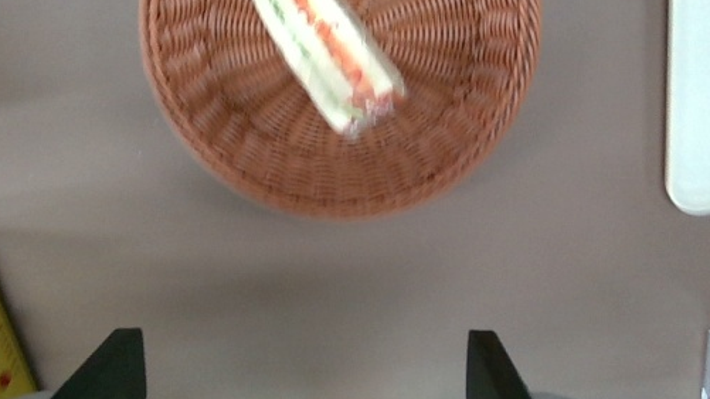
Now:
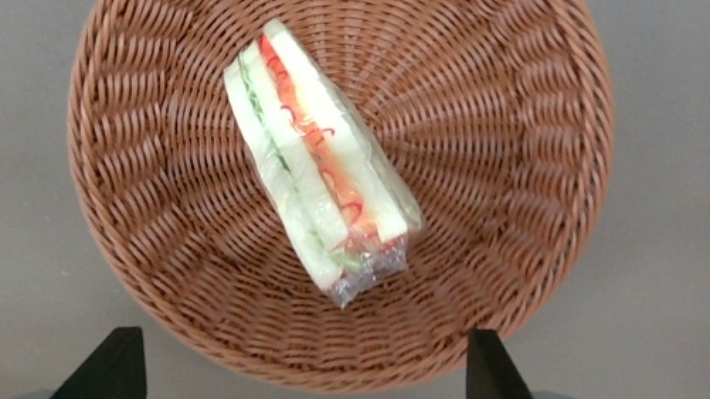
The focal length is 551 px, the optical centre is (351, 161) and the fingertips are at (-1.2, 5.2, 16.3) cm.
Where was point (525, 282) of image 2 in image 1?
[482, 129]
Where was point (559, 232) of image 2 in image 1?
[505, 91]
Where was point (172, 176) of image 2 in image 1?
[216, 71]
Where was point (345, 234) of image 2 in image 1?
[351, 94]
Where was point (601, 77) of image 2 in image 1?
out of view
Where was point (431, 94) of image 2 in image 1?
out of view
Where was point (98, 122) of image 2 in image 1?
[162, 33]
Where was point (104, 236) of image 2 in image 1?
[175, 117]
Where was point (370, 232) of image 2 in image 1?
[368, 92]
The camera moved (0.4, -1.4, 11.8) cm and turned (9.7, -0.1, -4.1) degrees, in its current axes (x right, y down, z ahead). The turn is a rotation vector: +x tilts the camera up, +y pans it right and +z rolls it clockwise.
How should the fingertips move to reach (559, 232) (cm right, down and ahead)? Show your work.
Match in image 1: (505, 91)
Lens distortion: small
Corrected for the turn = (505, 91) rotated by (-9.7, 0.1, 4.1) degrees = (506, 196)
Disparity in x = 506 - 559 = -53 px
Pixels from centre = 506 - 351 = 155 px
Depth = (focal length * move right - pixels from centre * move ahead) / disparity = (551 * 0.4 - 155 * 11.8) / (-53) = (220.4 - 1829) / (-53) = -1608.6 / (-53) = 30.4 cm
Right of the camera = (x - centre x) * depth / focal length = (559 - 351) * 30.4 / 551 = 11.5 cm
Down from the camera = (y - centre y) * depth / focal length = (232 - 161) * 30.4 / 551 = 3.9 cm
Offset = (right, down, depth) - fingertips = (11.5, 3.9, 30.4) - (-1.2, 5.2, 16.3) = (12.7, -1.3, 14.1) cm
Between the fingers? no
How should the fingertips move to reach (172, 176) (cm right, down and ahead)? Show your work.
Match in image 1: (216, 71)
Lens distortion: small
Corrected for the turn = (216, 71) rotated by (-9.7, 0.1, 4.1) degrees = (222, 156)
Disparity in x = 222 - 172 = 50 px
Pixels from centre = 222 - 351 = -129 px
Depth = (focal length * move right - pixels from centre * move ahead) / disparity = (551 * 0.4 - (-129) * 11.8) / 50 = (220.4 - (-1522.2)) / 50 = 1742.6 / 50 = 34.9 cm
Right of the camera = (x - centre x) * depth / focal length = (172 - 351) * 34.9 / 551 = -11.3 cm
Down from the camera = (y - centre y) * depth / focal length = (176 - 161) * 34.9 / 551 = 1.0 cm
Offset = (right, down, depth) - fingertips = (-11.3, 1.0, 34.9) - (-1.2, 5.2, 16.3) = (-10.1, -4.2, 18.6) cm
Between the fingers? no
